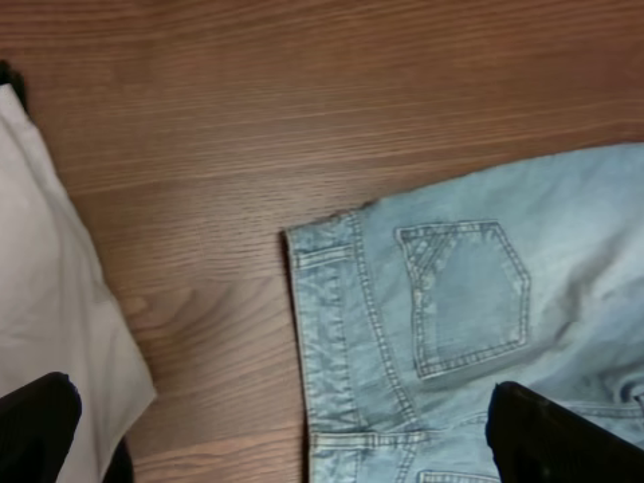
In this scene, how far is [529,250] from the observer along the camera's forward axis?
43.4cm

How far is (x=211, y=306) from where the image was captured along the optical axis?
13.71 inches

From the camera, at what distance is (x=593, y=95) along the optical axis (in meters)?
0.468

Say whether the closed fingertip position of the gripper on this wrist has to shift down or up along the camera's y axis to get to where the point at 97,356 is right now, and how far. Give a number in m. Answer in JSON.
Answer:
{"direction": "down", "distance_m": 0.049}

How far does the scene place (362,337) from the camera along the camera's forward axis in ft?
1.254

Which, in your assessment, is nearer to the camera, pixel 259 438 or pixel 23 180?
pixel 23 180

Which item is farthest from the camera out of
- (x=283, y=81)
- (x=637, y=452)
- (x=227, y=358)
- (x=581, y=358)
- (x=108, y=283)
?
(x=581, y=358)

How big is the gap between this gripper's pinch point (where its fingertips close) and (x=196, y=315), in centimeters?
26.8

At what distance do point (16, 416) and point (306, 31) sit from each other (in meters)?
0.387

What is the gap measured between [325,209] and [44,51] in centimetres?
26.0

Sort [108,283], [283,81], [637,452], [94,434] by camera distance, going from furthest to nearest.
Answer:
1. [283,81]
2. [108,283]
3. [94,434]
4. [637,452]

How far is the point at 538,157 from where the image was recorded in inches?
17.47

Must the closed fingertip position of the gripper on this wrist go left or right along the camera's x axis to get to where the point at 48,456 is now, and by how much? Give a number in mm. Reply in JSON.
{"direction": "left", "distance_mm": 44}

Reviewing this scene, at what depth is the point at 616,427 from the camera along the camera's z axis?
1.421 feet

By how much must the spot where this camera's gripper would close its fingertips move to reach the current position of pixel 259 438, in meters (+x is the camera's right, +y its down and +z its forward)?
(-0.042, 0.127, 0.257)

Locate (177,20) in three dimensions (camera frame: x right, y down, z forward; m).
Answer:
(-0.122, -0.186, 0.357)

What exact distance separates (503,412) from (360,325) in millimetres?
291

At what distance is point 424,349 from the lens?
397mm

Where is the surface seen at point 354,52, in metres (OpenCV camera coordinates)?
(0.029, -0.171, 0.399)

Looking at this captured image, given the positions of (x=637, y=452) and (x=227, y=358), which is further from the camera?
(x=227, y=358)

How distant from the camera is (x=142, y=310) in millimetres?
333

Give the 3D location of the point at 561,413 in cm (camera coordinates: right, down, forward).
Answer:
(4.2, 3.0, 7.9)

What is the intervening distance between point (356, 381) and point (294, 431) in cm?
6.6

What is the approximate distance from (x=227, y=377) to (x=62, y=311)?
135 millimetres

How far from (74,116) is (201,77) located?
10.7 cm

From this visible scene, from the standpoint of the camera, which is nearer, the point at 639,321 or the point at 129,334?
the point at 129,334

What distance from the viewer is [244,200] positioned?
0.362 metres
